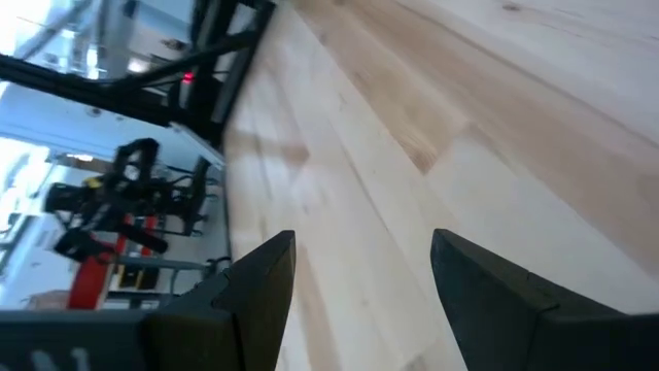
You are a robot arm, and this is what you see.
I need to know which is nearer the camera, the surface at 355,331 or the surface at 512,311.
Should be the surface at 512,311.
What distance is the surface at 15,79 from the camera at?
Its depth is about 58.5 cm.
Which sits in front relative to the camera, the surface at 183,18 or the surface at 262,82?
Pretty sure it's the surface at 262,82.
